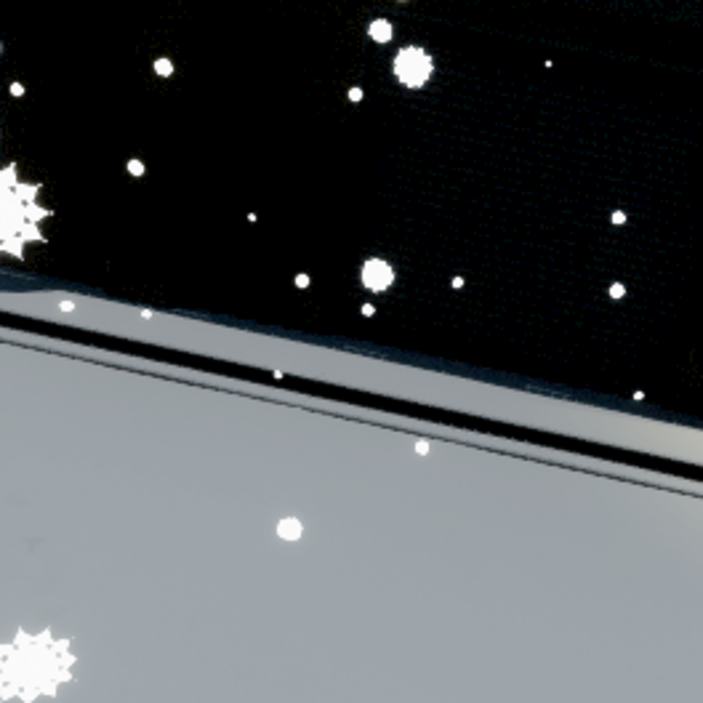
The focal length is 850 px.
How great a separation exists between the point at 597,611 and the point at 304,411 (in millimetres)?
4628

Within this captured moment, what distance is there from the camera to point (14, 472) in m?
6.66

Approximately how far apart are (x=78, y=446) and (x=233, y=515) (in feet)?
5.63

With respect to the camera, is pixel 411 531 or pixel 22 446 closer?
pixel 411 531

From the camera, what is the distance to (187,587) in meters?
5.18

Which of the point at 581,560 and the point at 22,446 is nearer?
the point at 581,560

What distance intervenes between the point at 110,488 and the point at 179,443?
49.6 inches

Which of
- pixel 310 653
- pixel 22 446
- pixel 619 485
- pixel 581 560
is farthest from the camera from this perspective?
pixel 619 485

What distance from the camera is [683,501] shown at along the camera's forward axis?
8056 mm

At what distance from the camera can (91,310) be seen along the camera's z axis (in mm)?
11702

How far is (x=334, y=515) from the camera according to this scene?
656cm

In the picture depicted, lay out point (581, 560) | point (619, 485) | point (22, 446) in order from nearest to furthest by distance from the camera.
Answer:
point (581, 560)
point (22, 446)
point (619, 485)

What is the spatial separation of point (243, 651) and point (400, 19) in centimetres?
961

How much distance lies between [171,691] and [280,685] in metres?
0.50

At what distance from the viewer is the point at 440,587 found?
18.1 feet

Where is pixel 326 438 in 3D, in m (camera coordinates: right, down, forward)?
(-0.19, 0.88, 8.56)

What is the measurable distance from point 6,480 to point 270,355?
14.7 ft

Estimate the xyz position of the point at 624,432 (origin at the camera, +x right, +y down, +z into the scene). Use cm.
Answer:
(320, 97, 951)

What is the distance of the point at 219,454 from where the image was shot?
7654mm

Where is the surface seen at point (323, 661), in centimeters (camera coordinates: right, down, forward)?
(-12, 164, 449)

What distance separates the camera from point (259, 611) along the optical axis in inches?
196

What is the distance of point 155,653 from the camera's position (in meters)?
4.45

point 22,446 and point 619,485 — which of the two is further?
point 619,485
